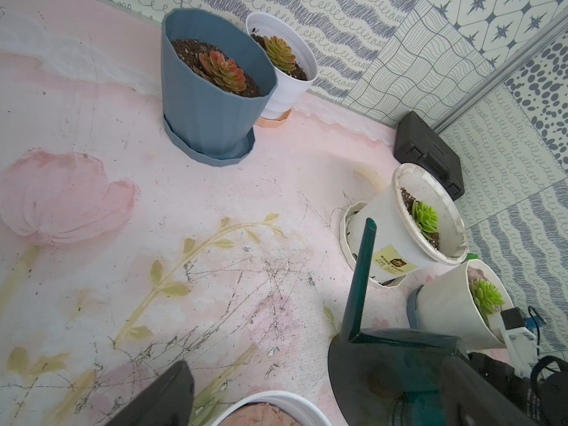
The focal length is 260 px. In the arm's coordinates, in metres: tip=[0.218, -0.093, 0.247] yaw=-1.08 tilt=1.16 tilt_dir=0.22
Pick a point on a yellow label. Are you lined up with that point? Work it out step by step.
Yellow label: at (394, 262)
Spot straight below the gripper: (194, 405)
Error right in the picture ≈ 0.244 m
Error up in the picture ≈ 0.183 m
Picture right, in the arm's axes = (cos(yaw), sin(yaw)) = (cos(-1.08), sin(-1.08)) = (0.471, -0.882)
Picture up, in the arm's axes = (-sin(yaw), cos(yaw)) = (0.882, 0.471)
Move = error right * picture right + error up * picture up = 0.244 * (0.471, -0.882) + 0.183 * (0.882, 0.471) = (0.276, -0.129) m
New position = tip + move = (0.218, -0.093) + (0.276, -0.129) = (0.494, -0.222) m
Distance to move = sqrt(0.276^2 + (-0.129)^2) = 0.305 m
Lined up (within 0.02 m)? 0.305 >= 0.02, so no
